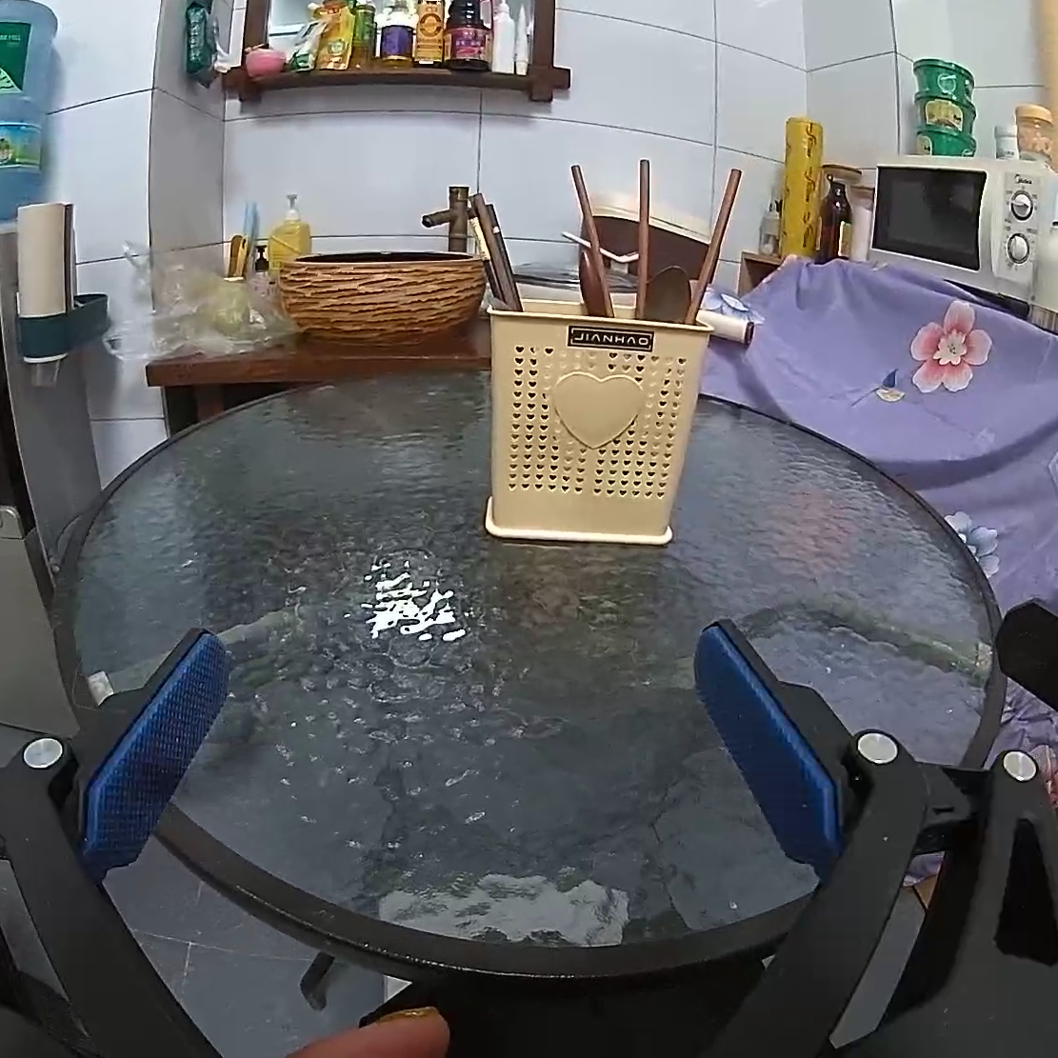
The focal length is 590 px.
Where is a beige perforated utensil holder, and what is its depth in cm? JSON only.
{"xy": [593, 402], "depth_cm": 35.8}
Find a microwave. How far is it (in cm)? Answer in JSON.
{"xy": [927, 191], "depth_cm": 75.8}
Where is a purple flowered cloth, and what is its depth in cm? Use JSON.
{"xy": [884, 354], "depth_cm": 80.3}
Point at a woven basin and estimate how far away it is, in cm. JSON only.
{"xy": [366, 299], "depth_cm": 89.7}
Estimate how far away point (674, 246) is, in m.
1.074
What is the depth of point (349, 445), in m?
0.565
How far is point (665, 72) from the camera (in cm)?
113.5
